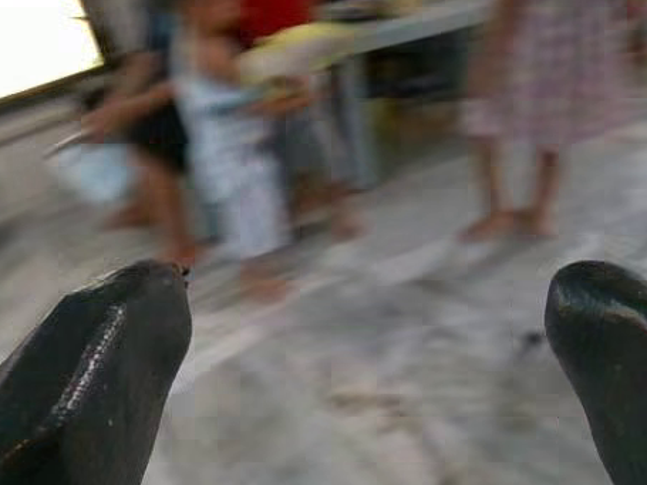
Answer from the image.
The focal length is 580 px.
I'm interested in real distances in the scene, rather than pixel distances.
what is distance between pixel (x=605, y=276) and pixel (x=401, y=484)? 94.1 centimeters
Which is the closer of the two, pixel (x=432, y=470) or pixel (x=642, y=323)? pixel (x=642, y=323)
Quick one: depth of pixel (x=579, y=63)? 112.2 centimeters
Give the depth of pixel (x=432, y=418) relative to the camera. 103.3 centimeters
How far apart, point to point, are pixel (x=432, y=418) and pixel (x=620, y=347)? 101.2 centimeters
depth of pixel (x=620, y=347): 8.0 centimeters
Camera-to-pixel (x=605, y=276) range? 8.7 centimeters
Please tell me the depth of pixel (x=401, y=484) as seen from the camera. 93.9 centimeters
